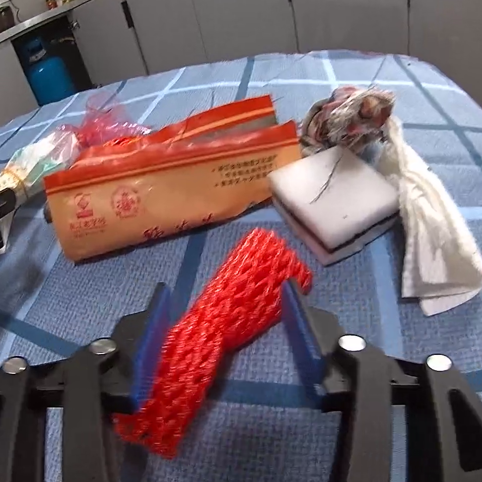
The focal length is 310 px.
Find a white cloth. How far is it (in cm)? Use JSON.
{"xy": [445, 269], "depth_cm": 10.5}
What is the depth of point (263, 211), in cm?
18.7
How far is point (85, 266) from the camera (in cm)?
18.3
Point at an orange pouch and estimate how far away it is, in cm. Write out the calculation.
Pixel: (158, 191)
Edge pixels: (164, 142), (188, 228)
Size in pixels = sqrt((188 - 164)**2 + (228 - 142)**2) = 89 px
Actual size ~ 5.3 cm
Depth = focal length * actual size / size in pixels = 310 * 5.3 / 89 = 18.5 cm
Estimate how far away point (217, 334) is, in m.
0.11
